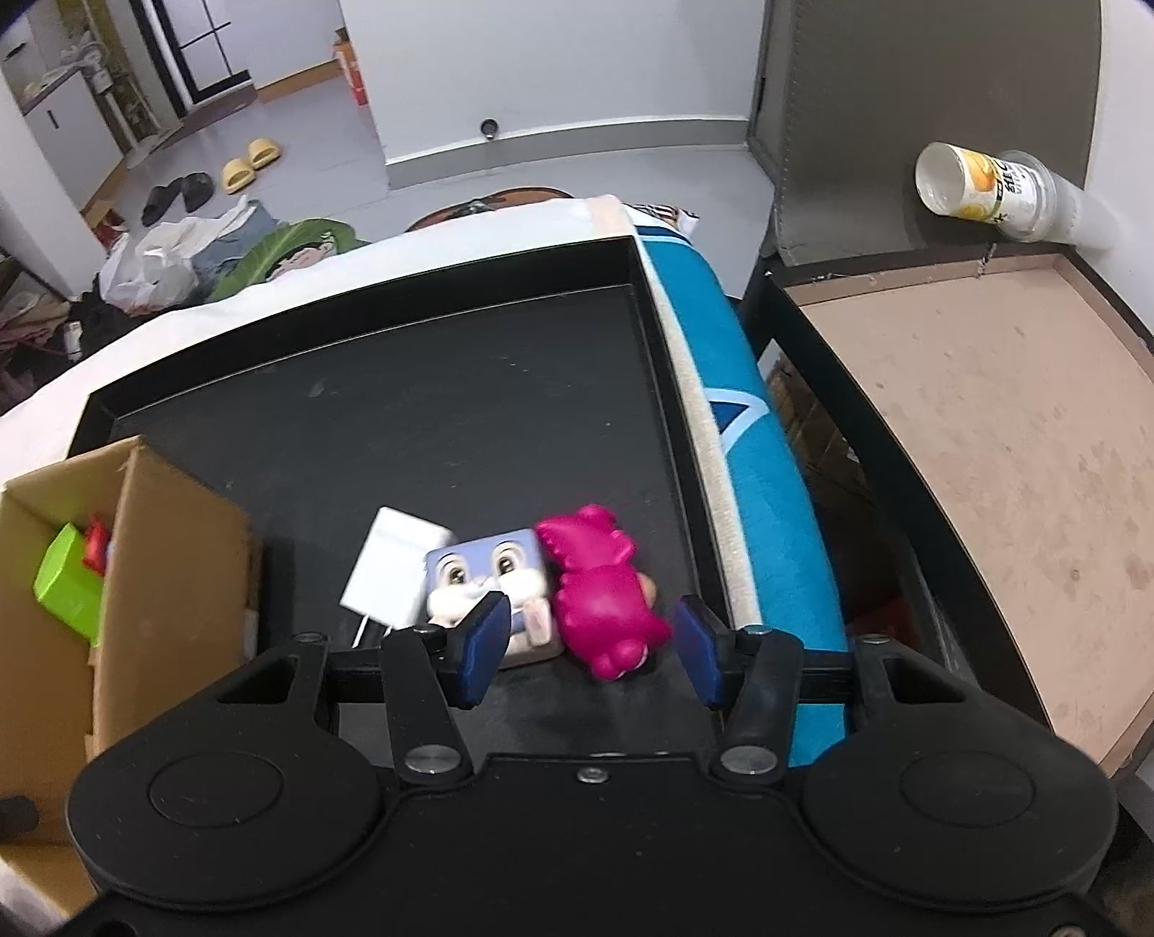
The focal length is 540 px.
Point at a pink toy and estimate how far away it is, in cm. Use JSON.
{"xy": [598, 599], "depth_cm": 18.4}
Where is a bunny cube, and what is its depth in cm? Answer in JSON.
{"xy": [483, 576], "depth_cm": 18.7}
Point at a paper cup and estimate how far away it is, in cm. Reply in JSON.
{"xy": [987, 188], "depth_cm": 28.9}
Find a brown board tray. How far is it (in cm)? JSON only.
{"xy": [1010, 468], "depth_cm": 25.7}
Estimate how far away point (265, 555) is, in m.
0.241
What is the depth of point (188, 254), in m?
1.106
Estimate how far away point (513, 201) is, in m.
1.065
